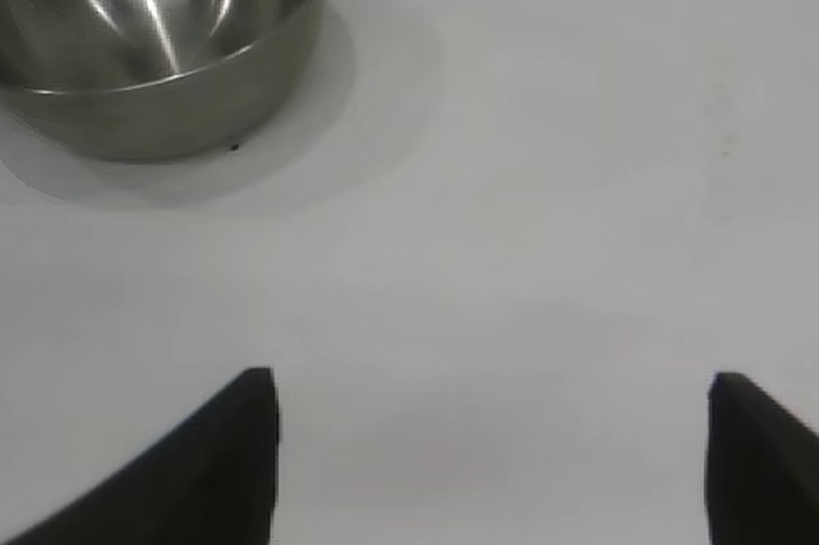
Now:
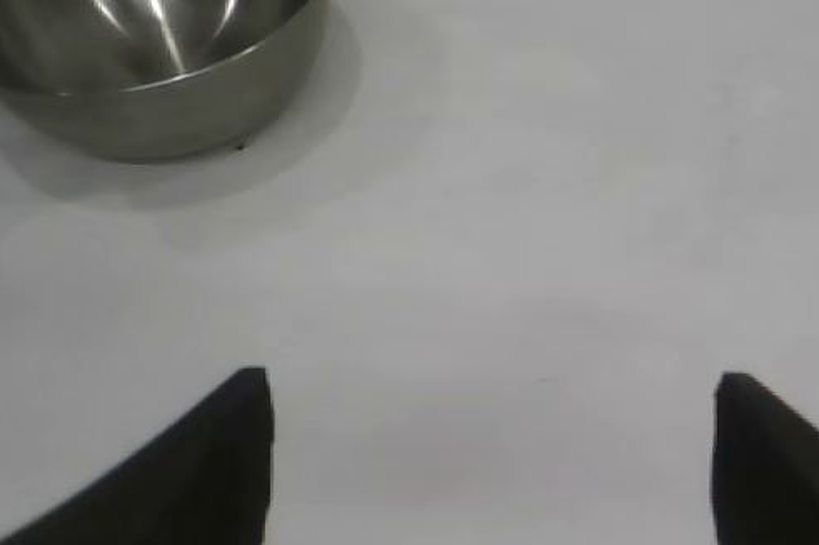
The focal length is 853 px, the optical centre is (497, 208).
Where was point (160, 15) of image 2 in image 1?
[156, 15]
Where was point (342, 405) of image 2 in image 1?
[336, 404]
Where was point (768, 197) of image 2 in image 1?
[761, 197]
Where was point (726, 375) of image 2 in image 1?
[720, 376]
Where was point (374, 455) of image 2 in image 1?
[368, 454]
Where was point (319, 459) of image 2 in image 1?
[313, 457]
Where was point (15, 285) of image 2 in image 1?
[10, 284]
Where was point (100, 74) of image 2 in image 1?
[96, 73]
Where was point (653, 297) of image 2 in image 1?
[646, 296]
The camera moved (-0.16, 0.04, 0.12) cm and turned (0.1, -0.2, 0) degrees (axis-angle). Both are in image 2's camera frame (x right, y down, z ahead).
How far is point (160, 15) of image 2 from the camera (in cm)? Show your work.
In image 1: (156, 15)
Lens distortion: small
Corrected for the turn = (156, 15) rotated by (-0.1, 0.2, 0) degrees = (160, 17)
Disparity in y = 17 - 15 = 2 px, too small to triangulate
Depth by eye ~ 49.7 cm
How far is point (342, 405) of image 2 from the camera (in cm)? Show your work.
In image 1: (336, 404)
Lens distortion: small
Corrected for the turn = (336, 404) rotated by (-0.1, 0.2, 0) degrees = (339, 405)
Disparity in x = 339 - 342 = -3 px, too small to triangulate
Depth by eye ~ 35.1 cm
